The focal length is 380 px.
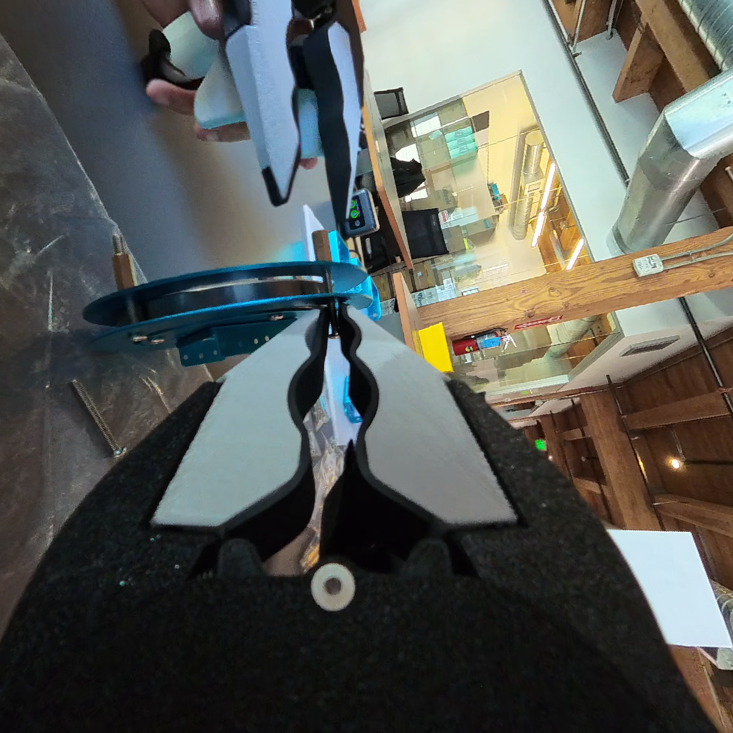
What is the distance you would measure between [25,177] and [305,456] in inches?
6.66

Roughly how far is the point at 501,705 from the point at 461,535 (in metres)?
0.022

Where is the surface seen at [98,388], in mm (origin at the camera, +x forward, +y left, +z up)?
(153, 116, -9)

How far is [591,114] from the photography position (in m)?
4.372

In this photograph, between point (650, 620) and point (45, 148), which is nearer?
point (650, 620)

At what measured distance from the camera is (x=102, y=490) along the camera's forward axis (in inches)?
2.61

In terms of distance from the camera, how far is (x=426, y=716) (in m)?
0.043

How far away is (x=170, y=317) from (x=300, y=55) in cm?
17.5

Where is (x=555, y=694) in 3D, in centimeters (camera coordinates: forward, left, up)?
(4.6, -2.1, -3.6)

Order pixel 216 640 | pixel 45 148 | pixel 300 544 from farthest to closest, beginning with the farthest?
pixel 300 544, pixel 45 148, pixel 216 640

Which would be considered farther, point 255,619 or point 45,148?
point 45,148

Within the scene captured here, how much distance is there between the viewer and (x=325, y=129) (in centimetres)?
19.4

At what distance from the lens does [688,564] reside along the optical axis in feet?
3.401

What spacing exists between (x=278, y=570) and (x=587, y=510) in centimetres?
24.3

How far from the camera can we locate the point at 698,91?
2.352 meters

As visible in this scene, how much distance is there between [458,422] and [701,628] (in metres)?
1.388

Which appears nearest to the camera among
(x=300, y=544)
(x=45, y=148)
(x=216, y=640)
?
(x=216, y=640)

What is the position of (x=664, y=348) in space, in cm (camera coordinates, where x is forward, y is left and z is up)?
(461.6, -338.8, 23.2)

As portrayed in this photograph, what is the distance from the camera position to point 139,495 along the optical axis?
66 millimetres

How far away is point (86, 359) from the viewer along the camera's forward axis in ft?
0.493

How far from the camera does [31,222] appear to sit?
137mm

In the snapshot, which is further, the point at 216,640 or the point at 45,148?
the point at 45,148

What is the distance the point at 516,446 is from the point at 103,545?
0.254ft
